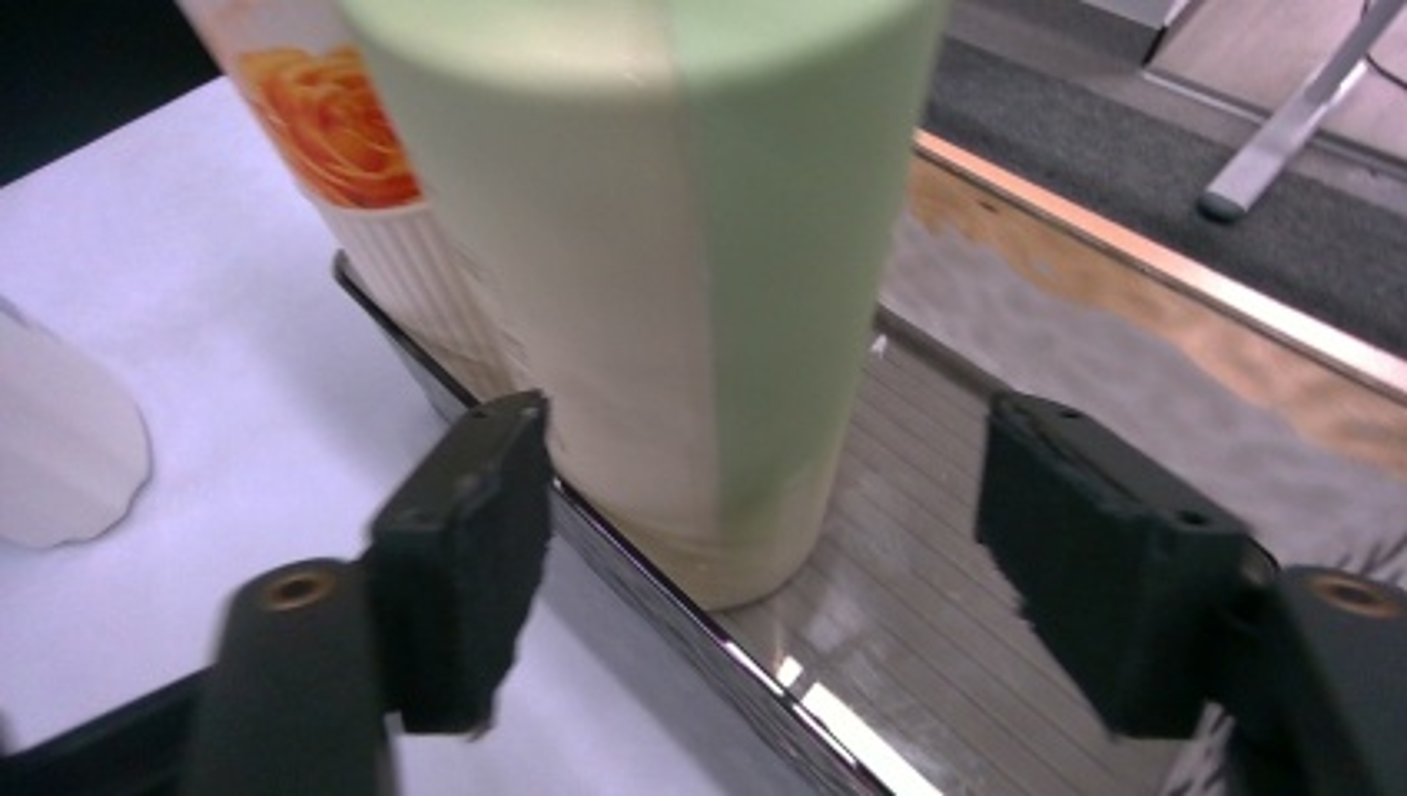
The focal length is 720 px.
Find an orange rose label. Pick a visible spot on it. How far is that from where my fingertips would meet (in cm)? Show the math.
Where the fingertips would meet: at (759, 439), depth ~ 11.2 cm
Orange rose label: at (310, 91), depth ~ 13.2 cm
Ahead = object depth - fingertip depth = 13.2 - 11.2 = 2.0 cm
Right of the fingertips ~ -8.1 cm
Down from the fingertips ~ -6.3 cm
Total distance = sqrt(ahead**2 + right**2 + down**2) = sqrt(2.0**2 + (-8.1)**2 + (-6.3)**2) = 10.5 cm
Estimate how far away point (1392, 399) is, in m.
0.172
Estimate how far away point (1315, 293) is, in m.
1.063
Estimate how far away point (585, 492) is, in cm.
16.5
